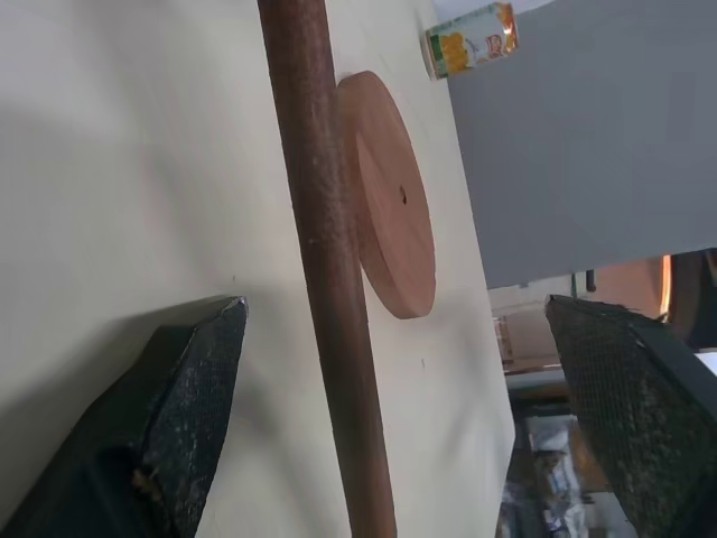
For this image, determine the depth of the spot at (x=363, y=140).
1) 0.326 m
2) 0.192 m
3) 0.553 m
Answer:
2
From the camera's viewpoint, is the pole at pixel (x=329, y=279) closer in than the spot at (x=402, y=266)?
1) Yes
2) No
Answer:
1
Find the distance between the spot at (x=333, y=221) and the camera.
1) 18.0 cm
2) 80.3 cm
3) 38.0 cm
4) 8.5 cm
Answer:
4
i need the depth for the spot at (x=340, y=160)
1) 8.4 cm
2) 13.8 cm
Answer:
1
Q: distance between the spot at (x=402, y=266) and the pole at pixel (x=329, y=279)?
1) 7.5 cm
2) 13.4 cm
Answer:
2
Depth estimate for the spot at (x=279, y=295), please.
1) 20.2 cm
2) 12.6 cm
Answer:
2
